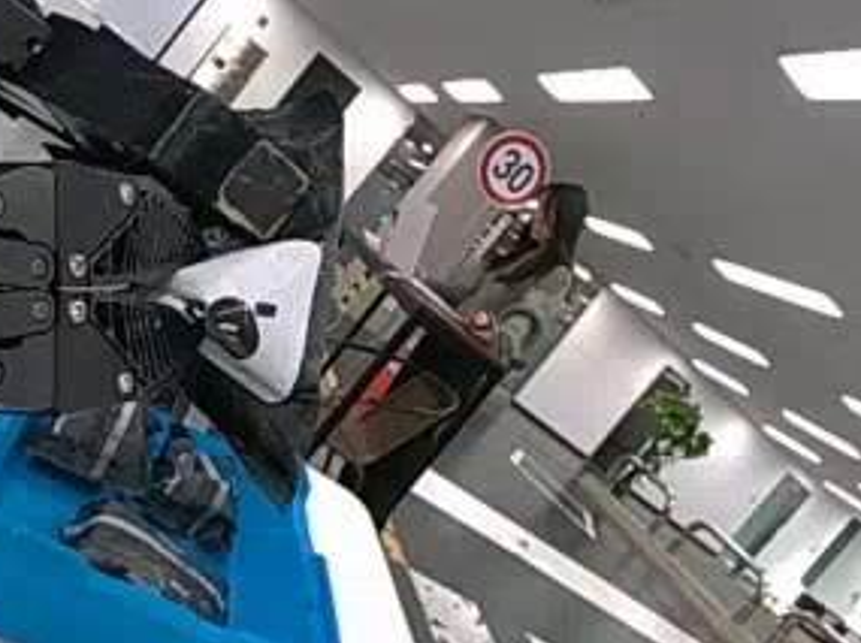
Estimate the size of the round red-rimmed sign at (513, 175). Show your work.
Real span ≈ 43.3 cm
Edge pixels: (513, 131), (513, 206)
Span in the image = 206 - 131 = 75 px
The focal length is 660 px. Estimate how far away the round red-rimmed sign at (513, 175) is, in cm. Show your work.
Distance = focal length × real span / span in the image = 660 × 43.3 / 75 = 381.0 cm
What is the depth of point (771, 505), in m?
6.186
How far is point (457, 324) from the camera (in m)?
1.814
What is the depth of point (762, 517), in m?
6.169
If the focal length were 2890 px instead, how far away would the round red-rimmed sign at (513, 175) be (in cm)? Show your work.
Distance = focal length × real span / span in the image = 2890 × 43.3 / 75 = 1668.5 cm
